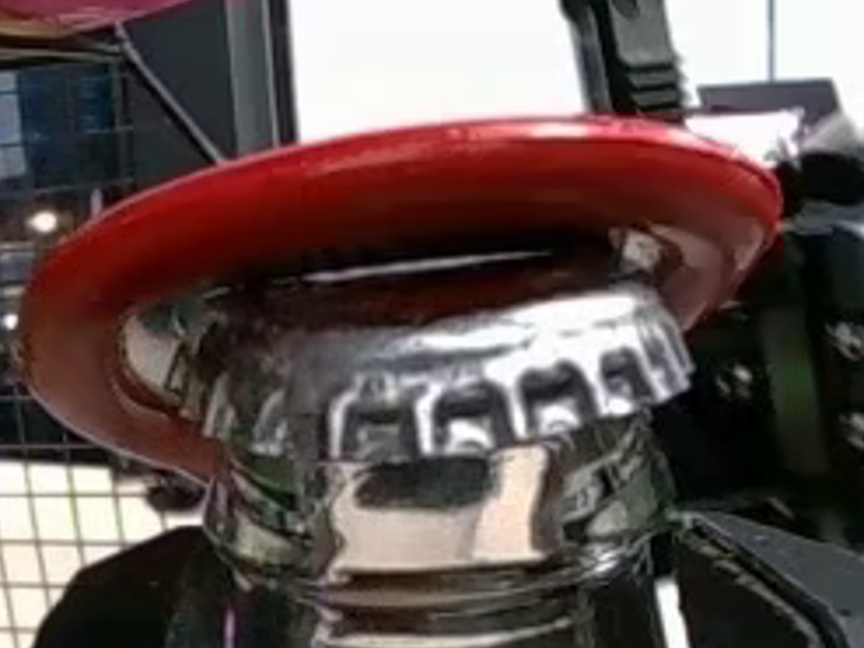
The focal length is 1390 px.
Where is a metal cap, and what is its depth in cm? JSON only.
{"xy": [379, 373], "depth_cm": 7.5}
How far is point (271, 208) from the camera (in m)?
0.072
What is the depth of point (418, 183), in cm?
7.2
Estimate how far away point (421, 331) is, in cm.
7.6
